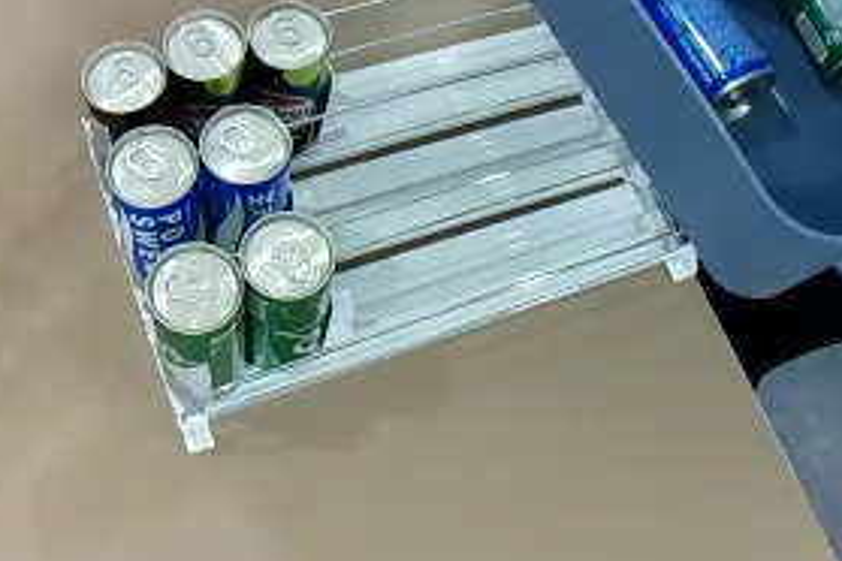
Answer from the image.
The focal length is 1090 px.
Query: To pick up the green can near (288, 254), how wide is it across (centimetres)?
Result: 4.6
